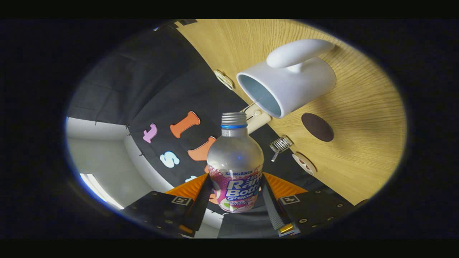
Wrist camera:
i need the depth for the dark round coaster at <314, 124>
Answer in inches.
About 6.8 in.
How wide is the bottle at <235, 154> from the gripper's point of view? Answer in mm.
About 56 mm.
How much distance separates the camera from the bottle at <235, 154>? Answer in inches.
About 4.1 in.
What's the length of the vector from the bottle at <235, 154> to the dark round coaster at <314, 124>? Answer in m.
About 0.168 m.
